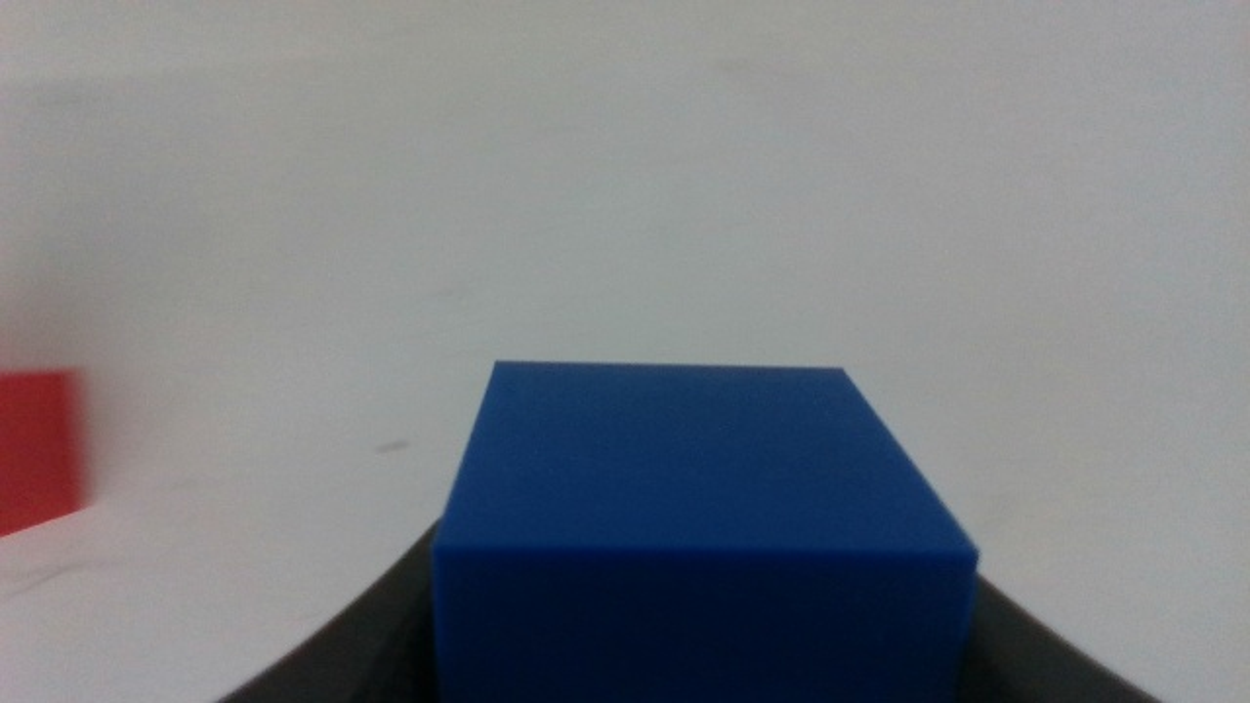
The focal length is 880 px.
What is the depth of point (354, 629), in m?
0.086
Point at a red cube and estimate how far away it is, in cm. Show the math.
Pixel: (40, 454)
Endpoints: (44, 370), (44, 522)
Size in the image = 522 - 370 = 152 px
Actual size ~ 5.0 cm
Depth = focal length * actual size / size in the image = 880 * 5.0 / 152 = 28.9 cm
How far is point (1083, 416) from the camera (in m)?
0.315
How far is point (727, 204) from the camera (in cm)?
31.5
